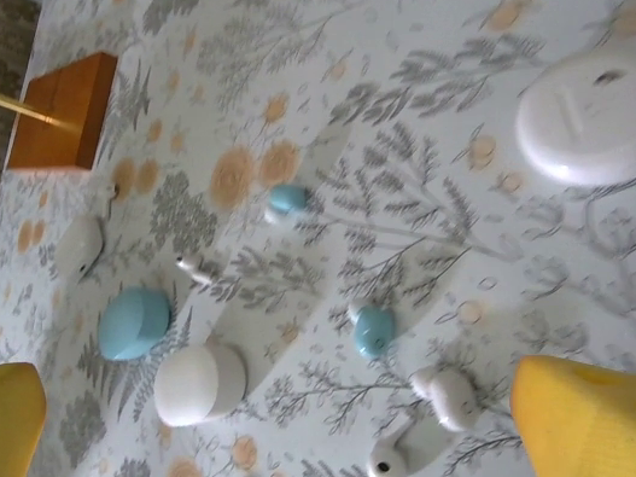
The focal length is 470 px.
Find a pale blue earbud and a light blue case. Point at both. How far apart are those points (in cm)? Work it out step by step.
Pale blue earbud: pixel (374, 329), depth ≈ 20.3 cm
Light blue case: pixel (134, 324), depth ≈ 30.5 cm
Offset across the image ≈ 13.6 cm
Depth offset = 30.5 − 20.3 = 10.2 cm
Distance = √(offset across the image² + depth offset²) = √(13.6² + 10.2²) = 17.0 cm
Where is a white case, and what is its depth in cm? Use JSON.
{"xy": [199, 383], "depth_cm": 25.5}
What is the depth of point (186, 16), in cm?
40.1
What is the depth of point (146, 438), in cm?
31.3
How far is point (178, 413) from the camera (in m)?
0.26
